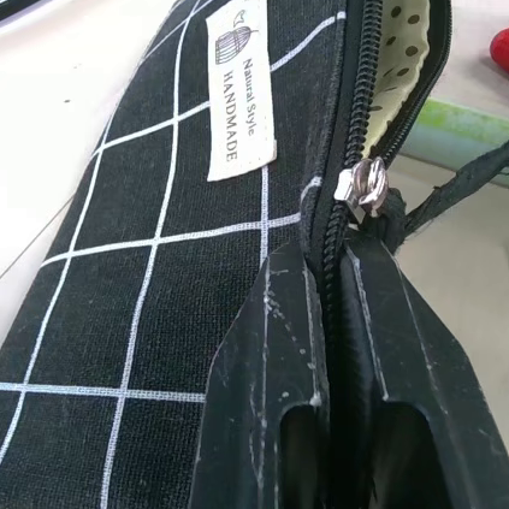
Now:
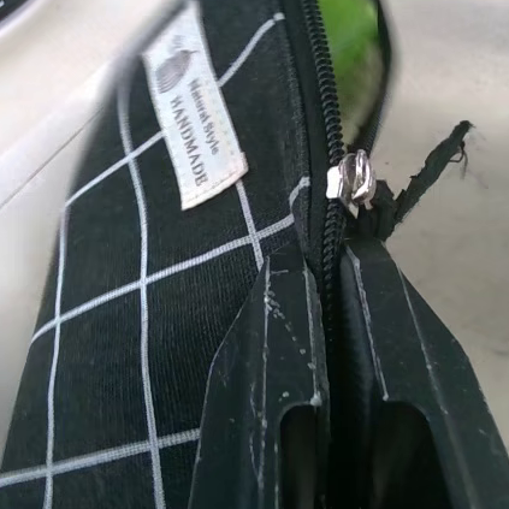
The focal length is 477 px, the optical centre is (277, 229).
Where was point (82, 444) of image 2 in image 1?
on the gripper
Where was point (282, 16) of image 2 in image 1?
moved
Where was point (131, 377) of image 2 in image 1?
on the gripper
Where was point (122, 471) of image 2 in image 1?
on the gripper
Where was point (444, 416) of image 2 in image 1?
on the gripper
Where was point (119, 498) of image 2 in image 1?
on the gripper
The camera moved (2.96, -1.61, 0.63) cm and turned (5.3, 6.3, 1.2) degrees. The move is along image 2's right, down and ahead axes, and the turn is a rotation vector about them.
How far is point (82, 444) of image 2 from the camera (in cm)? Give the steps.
In image 1: it moves with the camera, so can't triangulate
Estimated depth ≈ 11.1 cm
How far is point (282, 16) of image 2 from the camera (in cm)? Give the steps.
In image 1: it moved, so can't triangulate
Estimated depth ≈ 10.9 cm
